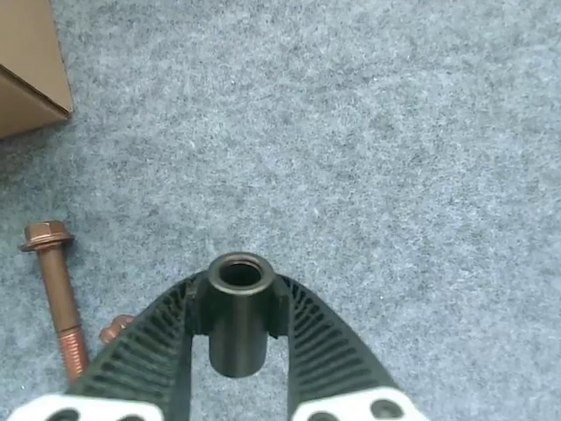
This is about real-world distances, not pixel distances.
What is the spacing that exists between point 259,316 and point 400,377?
0.081 m

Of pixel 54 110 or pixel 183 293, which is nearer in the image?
pixel 183 293

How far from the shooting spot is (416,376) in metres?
0.160

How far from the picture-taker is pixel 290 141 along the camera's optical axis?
0.176 meters

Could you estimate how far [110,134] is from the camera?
18.1cm

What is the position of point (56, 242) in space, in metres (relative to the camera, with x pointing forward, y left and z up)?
(0.169, 0.098, -0.014)

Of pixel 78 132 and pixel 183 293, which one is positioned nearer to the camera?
pixel 183 293

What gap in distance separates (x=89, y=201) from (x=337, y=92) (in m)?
0.120

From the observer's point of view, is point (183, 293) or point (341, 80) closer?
point (183, 293)

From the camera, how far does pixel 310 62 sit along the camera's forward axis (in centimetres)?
18.1

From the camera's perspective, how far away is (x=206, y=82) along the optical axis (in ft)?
0.599

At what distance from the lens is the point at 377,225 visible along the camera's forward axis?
16.9 cm

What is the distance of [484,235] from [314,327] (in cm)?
10.0

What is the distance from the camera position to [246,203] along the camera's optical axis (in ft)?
0.569

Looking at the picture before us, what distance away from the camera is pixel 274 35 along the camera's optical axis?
7.25 inches

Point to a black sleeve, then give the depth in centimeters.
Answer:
(238, 337), 11.3 centimeters

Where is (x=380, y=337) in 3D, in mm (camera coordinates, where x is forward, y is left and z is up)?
(163, -39, -52)

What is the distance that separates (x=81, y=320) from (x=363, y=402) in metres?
0.140
